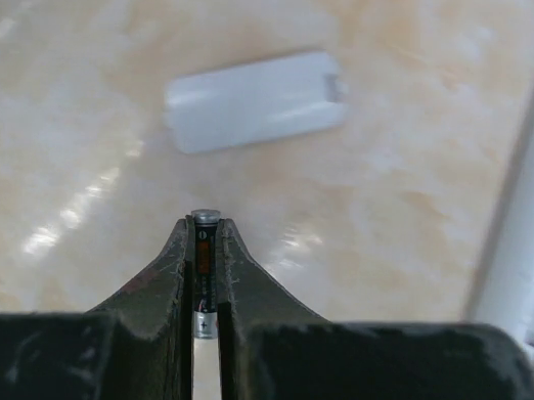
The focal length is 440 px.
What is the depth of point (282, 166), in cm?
16.6
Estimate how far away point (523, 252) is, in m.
0.163
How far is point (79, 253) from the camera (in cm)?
16.4
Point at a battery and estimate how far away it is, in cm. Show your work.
Position in the image: (206, 217)
Edges: (206, 210), (206, 338)
Apparent size = 338 - 210 = 128 px
Real size ≈ 4.0 cm
Distance = focal length × real size / apparent size = 440 × 4.0 / 128 = 13.8 cm
